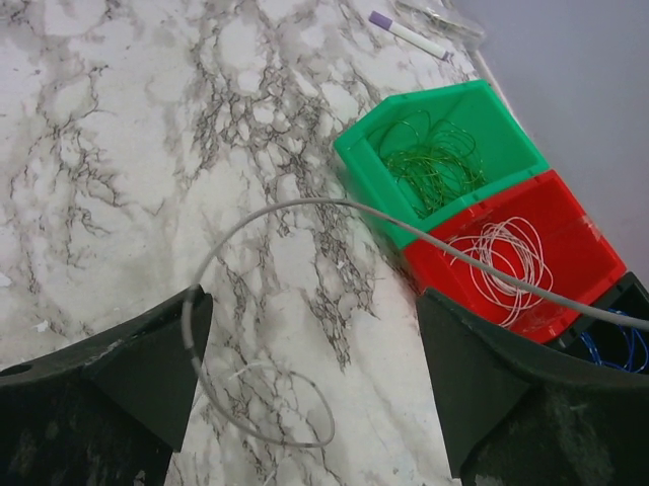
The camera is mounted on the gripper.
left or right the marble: Left
